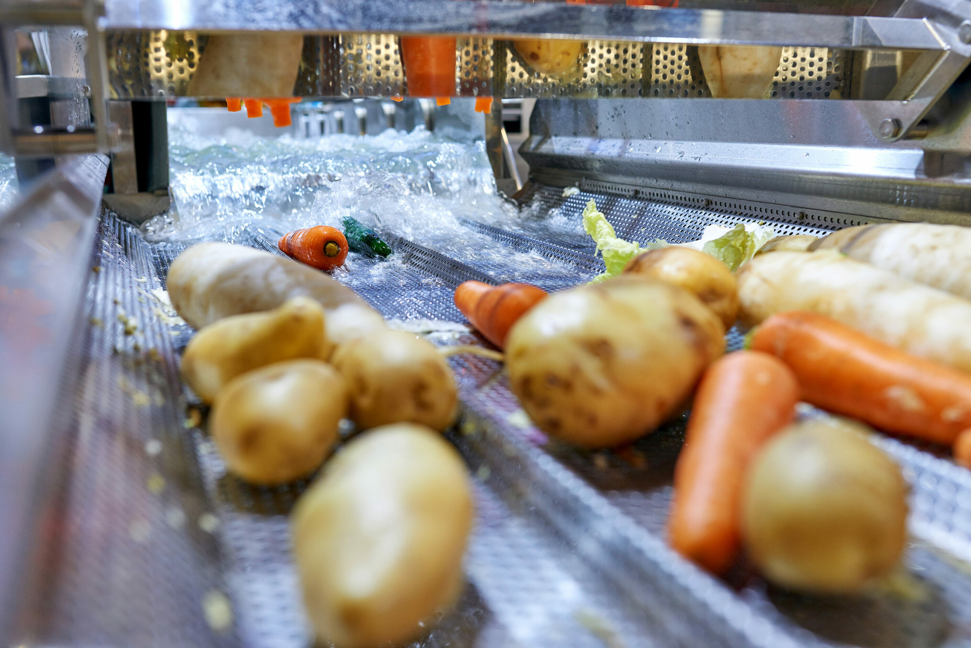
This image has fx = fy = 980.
Prompt: Distance of the potato located at (611, 357) from the lens?
Response: 44.7 cm

Prompt: what depth is the lettuce leaf located at (609, 243) at
Response: 79.1 cm

Prompt: Is it the carrot located at (726, 452) or pixel (7, 136) that's farther from the camera?
Response: pixel (7, 136)

Prompt: Tell me how far into the scene pixel (306, 4) sits, measured from the camera.
Response: 56.4 cm

Prompt: How far does the camera sit from pixel (282, 330)?
Response: 47.1 cm

Prompt: Depth to pixel (254, 531), please.
Response: 42.1 cm

